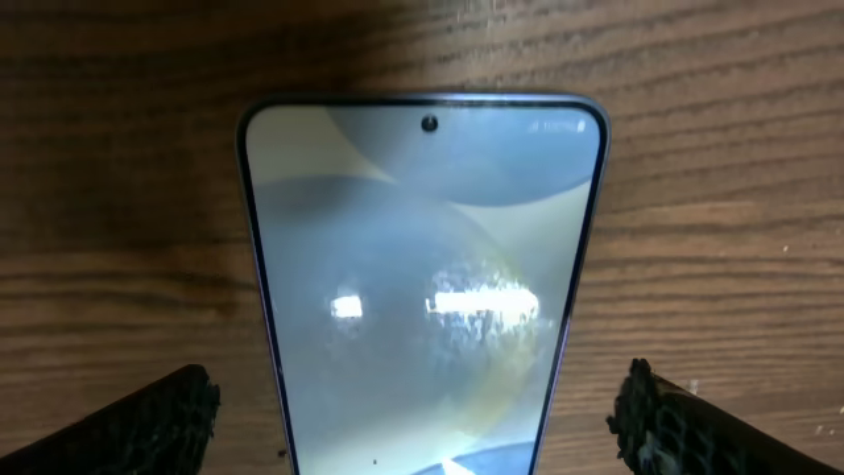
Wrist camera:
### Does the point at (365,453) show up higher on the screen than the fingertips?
no

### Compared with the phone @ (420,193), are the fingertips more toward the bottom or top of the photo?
bottom

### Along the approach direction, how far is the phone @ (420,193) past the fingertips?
15 mm

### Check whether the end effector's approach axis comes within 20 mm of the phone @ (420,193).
no

